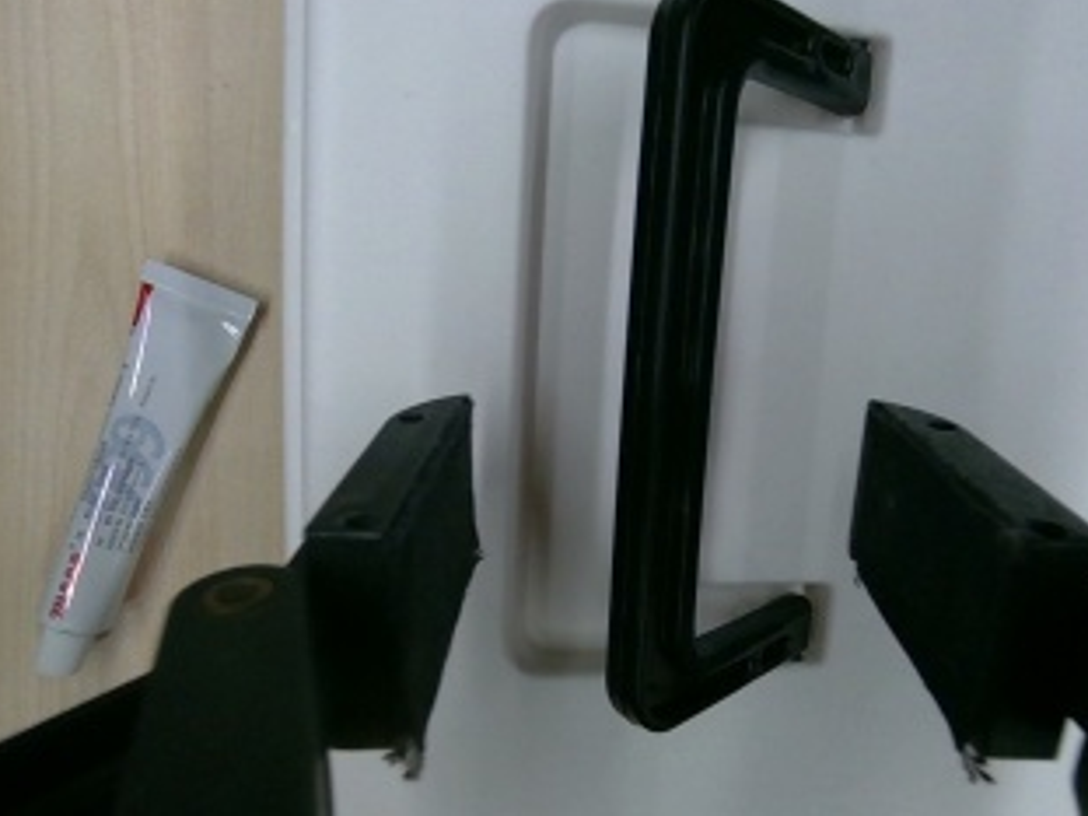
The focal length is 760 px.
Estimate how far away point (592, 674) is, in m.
0.134
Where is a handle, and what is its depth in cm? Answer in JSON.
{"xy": [673, 358], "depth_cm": 8.9}
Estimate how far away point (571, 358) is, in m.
0.127
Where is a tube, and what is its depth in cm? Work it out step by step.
Location: (138, 467)
Edge pixels: (56, 674), (205, 277)
Size in pixels = √((205 - 56)² + (674 - 277)²) = 424 px
Actual size ≈ 13.6 cm
Distance from the camera = focal length · actual size / size in pixels = 760 · 13.6 / 424 = 24.4 cm
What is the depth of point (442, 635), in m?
0.083
